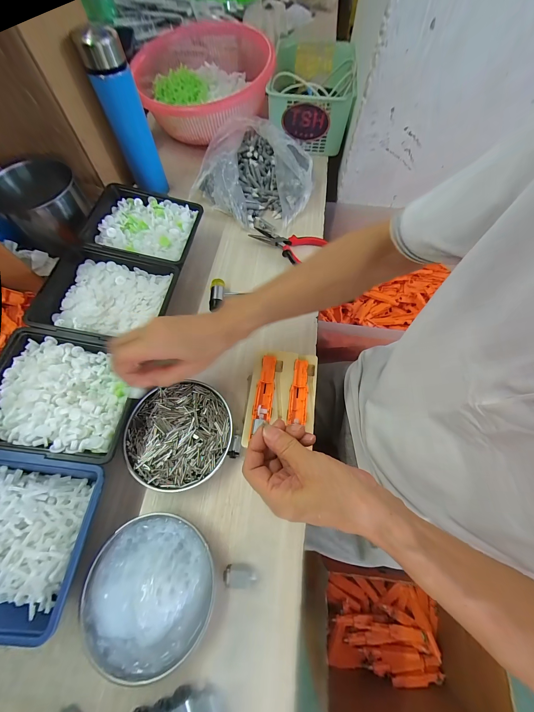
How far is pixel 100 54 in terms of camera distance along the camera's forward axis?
375 mm

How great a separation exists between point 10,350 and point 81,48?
0.436 meters

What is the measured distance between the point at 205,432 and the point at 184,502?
3.40 inches

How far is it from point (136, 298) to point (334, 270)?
291mm

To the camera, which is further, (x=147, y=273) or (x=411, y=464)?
(x=147, y=273)

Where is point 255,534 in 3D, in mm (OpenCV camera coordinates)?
(-13, 207, 303)

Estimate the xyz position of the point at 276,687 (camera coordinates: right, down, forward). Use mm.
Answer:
(9, 319, 250)

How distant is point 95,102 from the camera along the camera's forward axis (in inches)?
16.50

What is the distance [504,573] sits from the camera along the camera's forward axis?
0.223m

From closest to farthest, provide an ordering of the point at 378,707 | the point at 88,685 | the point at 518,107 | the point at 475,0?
1. the point at 88,685
2. the point at 475,0
3. the point at 518,107
4. the point at 378,707

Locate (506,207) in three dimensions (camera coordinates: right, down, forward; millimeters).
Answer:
(185, -115, 202)

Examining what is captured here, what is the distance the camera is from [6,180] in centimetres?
42.0

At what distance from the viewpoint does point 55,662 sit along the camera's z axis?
26.2 centimetres

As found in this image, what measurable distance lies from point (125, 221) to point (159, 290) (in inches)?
6.13

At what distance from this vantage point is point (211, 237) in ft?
1.676

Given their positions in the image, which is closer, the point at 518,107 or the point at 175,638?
the point at 175,638

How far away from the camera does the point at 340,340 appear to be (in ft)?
1.947

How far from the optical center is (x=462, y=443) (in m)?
0.283

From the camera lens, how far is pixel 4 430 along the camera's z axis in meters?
0.298

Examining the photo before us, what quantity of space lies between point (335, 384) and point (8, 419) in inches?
18.20

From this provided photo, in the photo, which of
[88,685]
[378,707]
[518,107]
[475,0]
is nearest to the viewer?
[88,685]

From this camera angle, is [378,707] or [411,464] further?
[378,707]

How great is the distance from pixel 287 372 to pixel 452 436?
0.683ft
